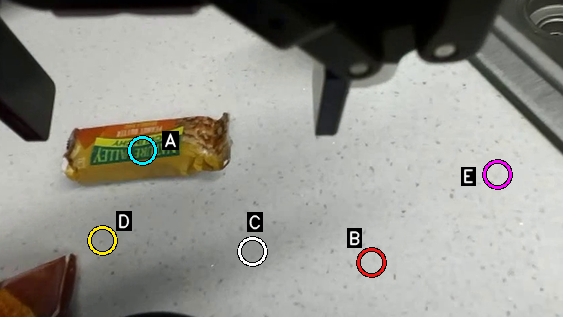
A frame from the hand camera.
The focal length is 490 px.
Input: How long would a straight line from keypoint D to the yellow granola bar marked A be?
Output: About 6.8 cm
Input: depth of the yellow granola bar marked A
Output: About 34.6 cm
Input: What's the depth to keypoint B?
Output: About 29.3 cm
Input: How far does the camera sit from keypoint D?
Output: About 32.8 cm
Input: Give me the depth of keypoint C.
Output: About 30.8 cm
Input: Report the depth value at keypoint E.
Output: About 31.5 cm
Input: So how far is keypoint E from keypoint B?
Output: About 10.1 cm
